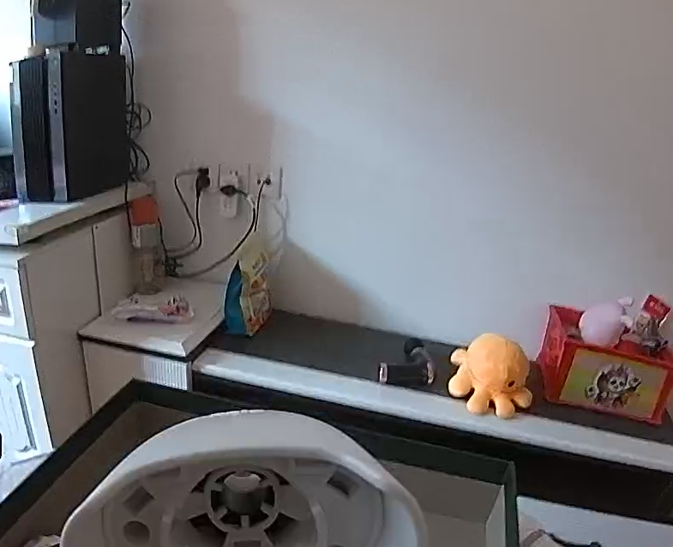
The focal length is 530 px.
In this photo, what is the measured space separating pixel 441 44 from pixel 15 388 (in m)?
1.287

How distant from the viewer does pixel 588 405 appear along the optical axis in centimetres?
110.4

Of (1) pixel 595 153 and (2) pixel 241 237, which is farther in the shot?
(2) pixel 241 237

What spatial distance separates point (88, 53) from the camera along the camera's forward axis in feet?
3.539

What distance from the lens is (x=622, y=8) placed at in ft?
3.416

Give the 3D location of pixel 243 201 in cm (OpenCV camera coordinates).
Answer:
(-23.6, -19.0, 134.8)

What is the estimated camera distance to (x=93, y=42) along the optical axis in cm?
111.1

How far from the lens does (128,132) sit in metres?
1.293

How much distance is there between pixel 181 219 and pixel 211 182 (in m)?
0.134

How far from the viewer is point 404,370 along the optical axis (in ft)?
3.627

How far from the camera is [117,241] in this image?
4.108 feet

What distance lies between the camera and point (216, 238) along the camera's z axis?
138.5 centimetres

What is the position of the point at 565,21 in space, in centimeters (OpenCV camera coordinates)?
(56.9, -61.8, 108.6)

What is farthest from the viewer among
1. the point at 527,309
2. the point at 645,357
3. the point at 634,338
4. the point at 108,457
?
the point at 527,309

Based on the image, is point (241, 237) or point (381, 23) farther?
point (241, 237)

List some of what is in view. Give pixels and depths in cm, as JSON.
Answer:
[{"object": "white plastic dispenser", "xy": [245, 535], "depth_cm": 7.8}]

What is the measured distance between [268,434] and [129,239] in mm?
1338

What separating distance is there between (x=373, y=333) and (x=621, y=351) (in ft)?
2.040
